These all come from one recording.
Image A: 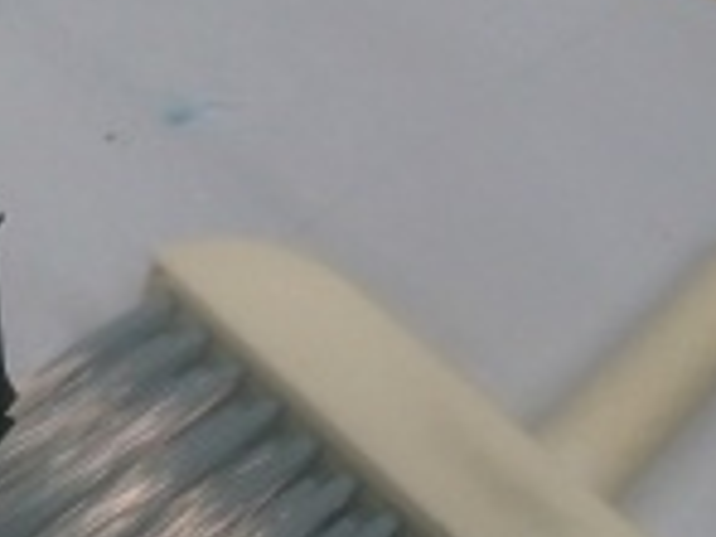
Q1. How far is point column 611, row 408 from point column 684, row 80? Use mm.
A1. Point column 611, row 408 and point column 684, row 80 are 184mm apart.

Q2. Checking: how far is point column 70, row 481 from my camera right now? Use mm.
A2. Seen from the camera, point column 70, row 481 lies at a depth of 173mm.

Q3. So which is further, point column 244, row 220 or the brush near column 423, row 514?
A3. Between point column 244, row 220 and the brush near column 423, row 514, the one lying at greater depth is point column 244, row 220.

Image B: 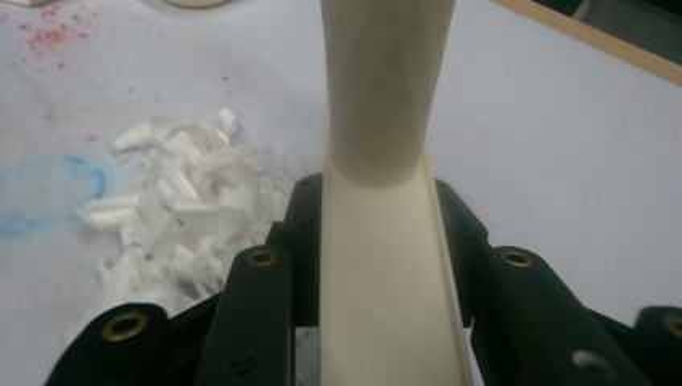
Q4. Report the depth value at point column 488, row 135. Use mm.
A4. Point column 488, row 135 is at a depth of 229mm.

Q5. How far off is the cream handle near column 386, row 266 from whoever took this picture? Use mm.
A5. The cream handle near column 386, row 266 is at a depth of 77mm.

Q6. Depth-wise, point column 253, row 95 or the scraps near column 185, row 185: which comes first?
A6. In the comparison between point column 253, row 95 and the scraps near column 185, row 185, the closer to the camera is the scraps near column 185, row 185.

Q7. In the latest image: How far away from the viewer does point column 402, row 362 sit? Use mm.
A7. Looking through the camera, point column 402, row 362 is about 64mm away.

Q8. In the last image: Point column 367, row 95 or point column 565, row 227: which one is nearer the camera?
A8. Between point column 367, row 95 and point column 565, row 227, the lens is nearest to point column 367, row 95.

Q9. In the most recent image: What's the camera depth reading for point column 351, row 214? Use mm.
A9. Point column 351, row 214 sits 85mm from the camera.

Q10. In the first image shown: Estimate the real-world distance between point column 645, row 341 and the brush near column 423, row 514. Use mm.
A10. The direct distance between point column 645, row 341 and the brush near column 423, row 514 works out to 99mm.

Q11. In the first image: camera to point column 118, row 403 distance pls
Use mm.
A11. Looking through the camera, point column 118, row 403 is about 182mm away.

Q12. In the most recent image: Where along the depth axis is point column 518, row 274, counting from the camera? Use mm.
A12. The distance between the camera and point column 518, row 274 comes out to 67mm.

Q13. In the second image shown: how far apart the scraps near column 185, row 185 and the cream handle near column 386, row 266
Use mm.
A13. The estimated distance from the cream handle near column 386, row 266 to the scraps near column 185, row 185 is 133mm.

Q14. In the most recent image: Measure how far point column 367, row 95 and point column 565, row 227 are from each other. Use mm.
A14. The vector from point column 367, row 95 to point column 565, row 227 has a length of 173mm.

